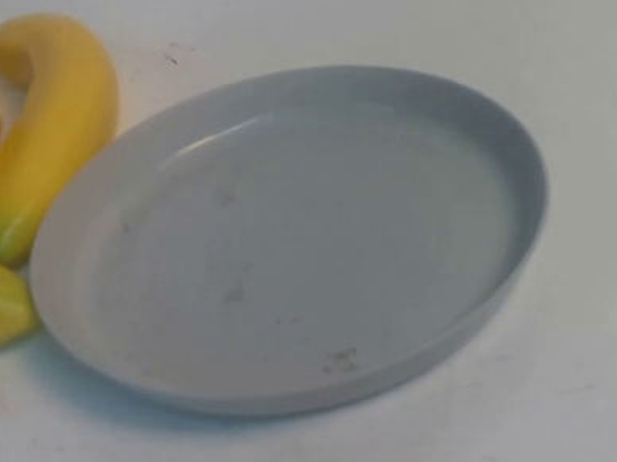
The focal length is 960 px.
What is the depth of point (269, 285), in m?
0.34
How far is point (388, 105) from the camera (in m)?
0.42
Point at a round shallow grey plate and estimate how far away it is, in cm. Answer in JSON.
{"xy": [296, 238], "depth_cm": 36.5}
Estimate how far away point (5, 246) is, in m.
0.36
